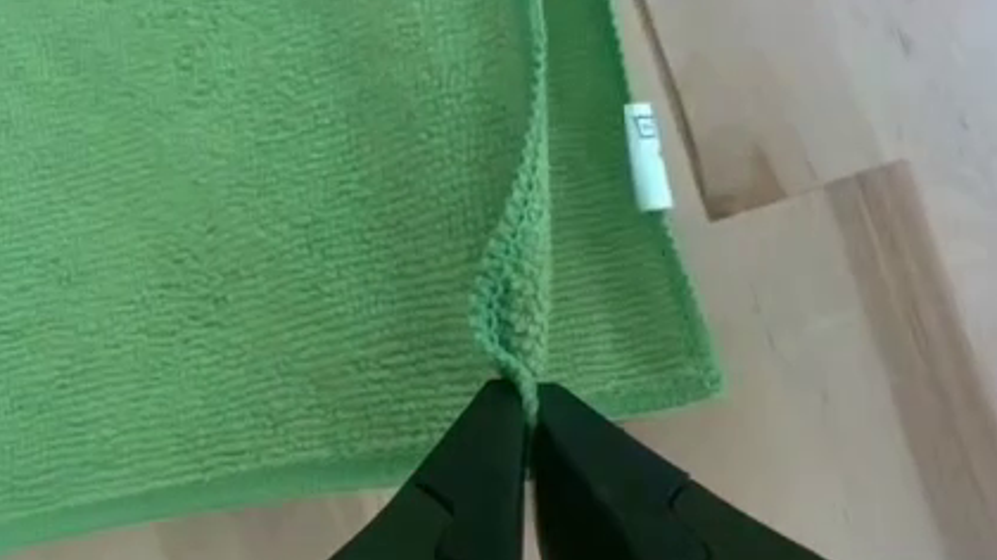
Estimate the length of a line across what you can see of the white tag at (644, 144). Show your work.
True size ≈ 2.3 cm
Edge pixels: (638, 104), (656, 211)
Apparent size = √((656 - 638)² + (211 - 104)²) = 109 px
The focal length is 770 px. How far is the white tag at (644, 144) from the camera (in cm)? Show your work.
Depth = focal length · true size / apparent size = 770 · 2.3 / 109 = 16.2 cm
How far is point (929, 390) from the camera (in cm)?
16.2
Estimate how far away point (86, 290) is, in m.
0.164
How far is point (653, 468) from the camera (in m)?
0.077
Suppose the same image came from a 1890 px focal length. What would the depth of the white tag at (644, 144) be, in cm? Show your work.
Depth = focal length · true size / apparent size = 1890 · 2.3 / 109 = 39.9 cm
